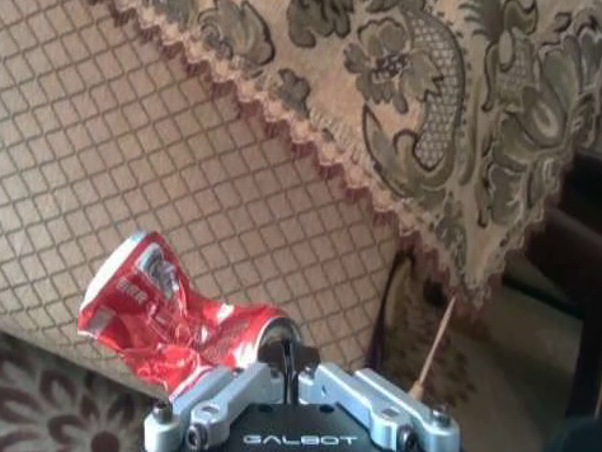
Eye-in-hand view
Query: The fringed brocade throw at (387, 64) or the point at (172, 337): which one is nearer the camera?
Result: The point at (172, 337).
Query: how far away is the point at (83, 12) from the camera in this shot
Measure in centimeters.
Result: Roughly 47.1 centimetres from the viewpoint.
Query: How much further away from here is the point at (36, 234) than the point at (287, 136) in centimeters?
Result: 16.7 centimetres, approximately.
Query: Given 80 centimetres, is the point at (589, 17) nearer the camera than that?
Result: Yes.
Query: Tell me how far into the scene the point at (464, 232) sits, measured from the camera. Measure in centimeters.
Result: Somewhere near 35.8 centimetres.
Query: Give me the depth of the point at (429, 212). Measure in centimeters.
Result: About 33.1 centimetres.
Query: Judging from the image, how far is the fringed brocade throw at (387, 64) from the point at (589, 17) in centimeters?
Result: Approximately 17.1 centimetres.
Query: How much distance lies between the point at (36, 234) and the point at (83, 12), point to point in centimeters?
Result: Approximately 21.6 centimetres.
